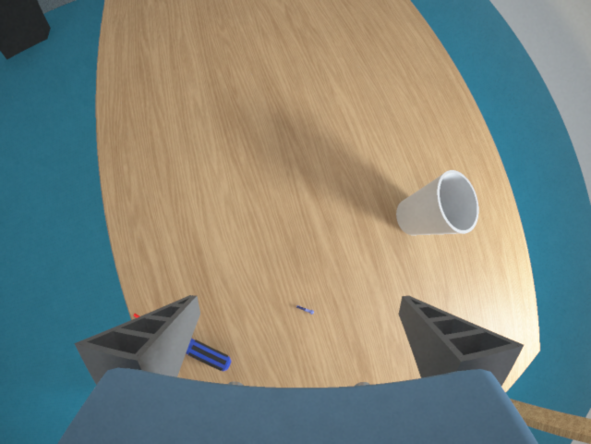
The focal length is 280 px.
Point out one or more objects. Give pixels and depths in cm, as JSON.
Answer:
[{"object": "cup", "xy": [429, 212], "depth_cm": 25.7}, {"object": "bolt", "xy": [305, 309], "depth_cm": 27.2}, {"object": "screwdriver", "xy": [206, 354], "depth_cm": 22.6}]

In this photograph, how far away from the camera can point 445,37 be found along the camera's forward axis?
1.803m

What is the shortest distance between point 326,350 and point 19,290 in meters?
1.340

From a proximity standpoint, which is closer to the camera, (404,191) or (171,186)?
(171,186)

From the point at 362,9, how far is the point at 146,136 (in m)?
0.435

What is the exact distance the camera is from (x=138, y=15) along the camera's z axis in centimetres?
28.3

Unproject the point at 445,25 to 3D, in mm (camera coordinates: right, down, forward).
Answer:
(1410, -1844, 1869)

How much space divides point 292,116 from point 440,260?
0.876ft

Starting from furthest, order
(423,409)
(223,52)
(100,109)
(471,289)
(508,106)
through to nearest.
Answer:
(508,106)
(471,289)
(223,52)
(100,109)
(423,409)

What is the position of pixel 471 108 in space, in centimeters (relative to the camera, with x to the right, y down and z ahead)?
(33.4, -21.5, 42.1)

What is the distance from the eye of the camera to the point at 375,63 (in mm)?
369

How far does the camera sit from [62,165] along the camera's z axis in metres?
0.903

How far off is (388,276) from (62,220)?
1227 mm

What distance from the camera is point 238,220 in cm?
27.4

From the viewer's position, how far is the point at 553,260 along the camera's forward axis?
1720 mm

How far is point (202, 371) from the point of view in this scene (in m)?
0.237

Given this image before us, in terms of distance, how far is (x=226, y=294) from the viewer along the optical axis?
10.16 inches

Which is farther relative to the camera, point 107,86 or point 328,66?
point 328,66
